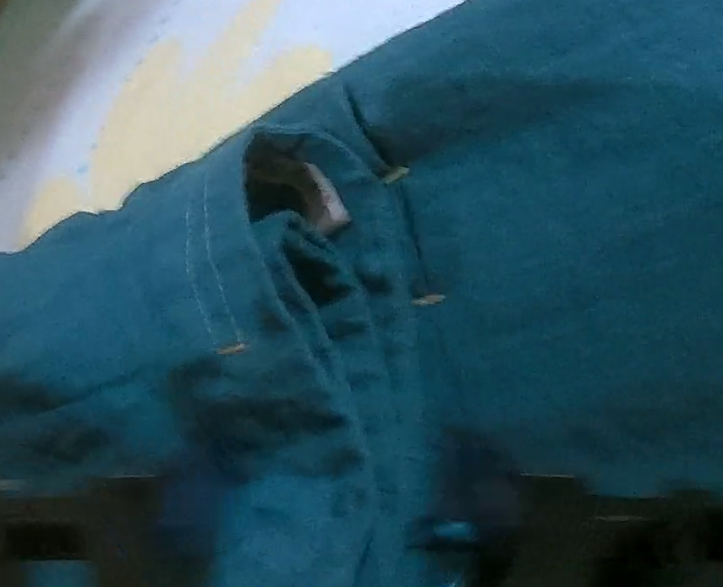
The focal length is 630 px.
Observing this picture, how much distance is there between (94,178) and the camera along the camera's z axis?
0.356m

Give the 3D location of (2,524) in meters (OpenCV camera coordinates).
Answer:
(-0.050, 0.032, 0.074)

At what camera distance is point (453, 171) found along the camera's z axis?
17.0cm

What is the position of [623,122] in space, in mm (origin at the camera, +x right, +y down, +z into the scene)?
(69, -45, 152)

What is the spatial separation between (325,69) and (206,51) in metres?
0.116

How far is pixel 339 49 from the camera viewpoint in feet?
0.875

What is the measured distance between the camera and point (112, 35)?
465mm

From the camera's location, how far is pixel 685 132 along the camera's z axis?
0.472 ft

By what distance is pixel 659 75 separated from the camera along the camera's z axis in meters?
0.150

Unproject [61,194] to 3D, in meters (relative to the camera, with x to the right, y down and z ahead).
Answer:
(-0.195, -0.066, 0.376)

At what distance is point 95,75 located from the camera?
44.1 centimetres

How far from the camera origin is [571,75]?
15.7 cm

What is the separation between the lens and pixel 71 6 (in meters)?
0.608

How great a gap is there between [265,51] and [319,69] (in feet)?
0.166

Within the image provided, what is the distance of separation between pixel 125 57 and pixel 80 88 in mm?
60
